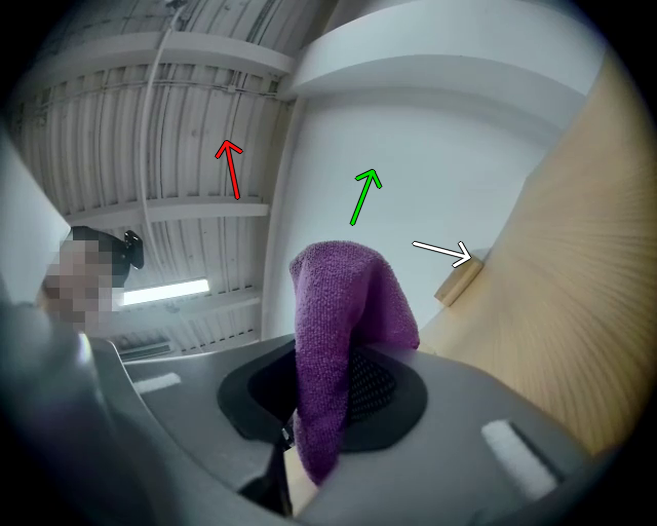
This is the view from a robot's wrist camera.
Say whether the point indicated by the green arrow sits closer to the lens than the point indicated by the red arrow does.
Yes.
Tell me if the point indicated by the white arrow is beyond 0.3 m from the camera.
Yes.
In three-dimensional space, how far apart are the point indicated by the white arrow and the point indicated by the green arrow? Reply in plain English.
The 3D distance between the point indicated by the white arrow and the point indicated by the green arrow comes to 0.69 m.
